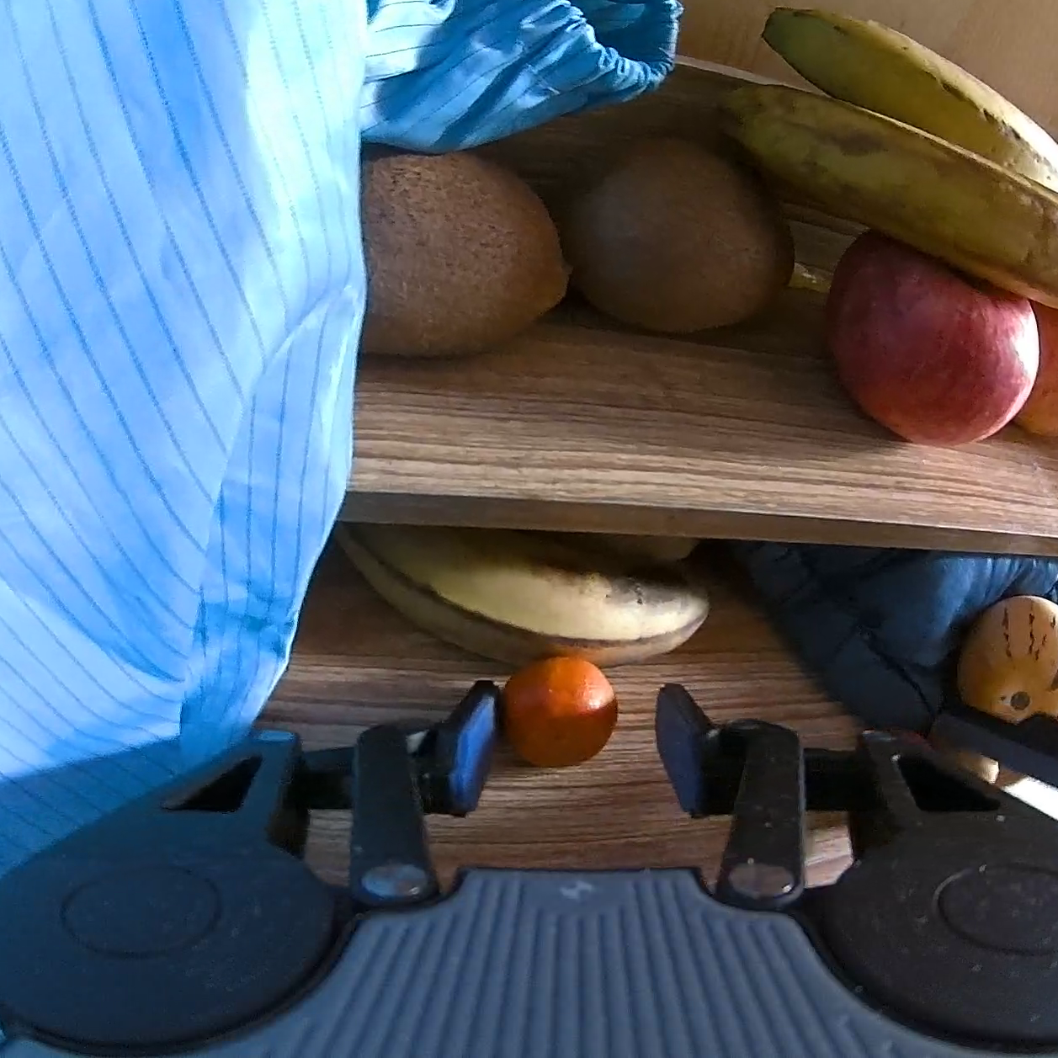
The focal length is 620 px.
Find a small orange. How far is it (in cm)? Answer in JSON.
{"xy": [560, 709], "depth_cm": 14.8}
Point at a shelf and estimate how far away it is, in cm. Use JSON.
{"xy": [657, 453], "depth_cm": 14.1}
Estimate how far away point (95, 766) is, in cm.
8.3
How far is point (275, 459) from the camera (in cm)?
10.0
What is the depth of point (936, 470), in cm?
15.9
